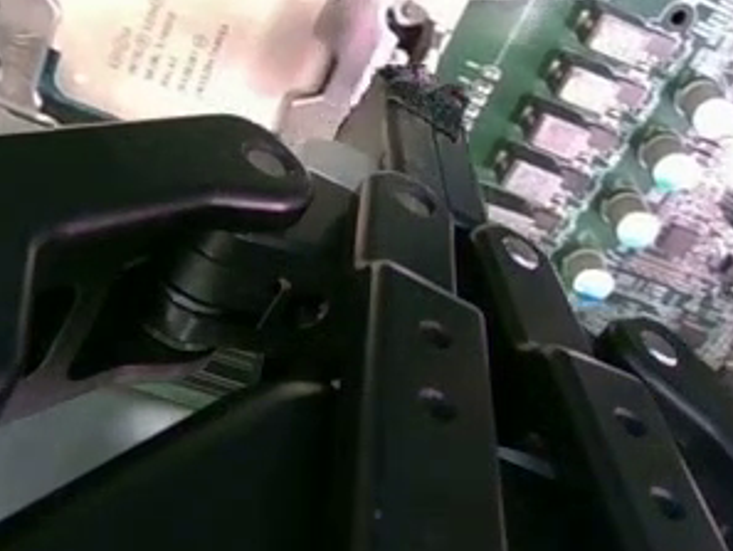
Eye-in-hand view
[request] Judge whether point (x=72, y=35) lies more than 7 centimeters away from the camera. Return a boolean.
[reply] true
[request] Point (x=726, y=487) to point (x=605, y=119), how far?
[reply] The straight-line distance between point (x=726, y=487) and point (x=605, y=119) is 9.2 centimeters.
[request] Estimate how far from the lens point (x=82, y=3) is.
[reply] Along the camera's viewing axis, point (x=82, y=3) is 16.0 centimeters out.
